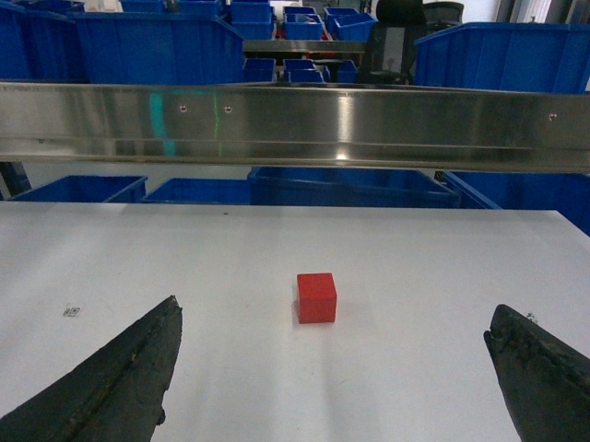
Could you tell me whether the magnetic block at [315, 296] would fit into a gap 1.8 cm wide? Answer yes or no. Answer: no
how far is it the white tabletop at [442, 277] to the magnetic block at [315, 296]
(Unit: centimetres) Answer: 17.6 cm
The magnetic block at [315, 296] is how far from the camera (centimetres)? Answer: 34.8 cm
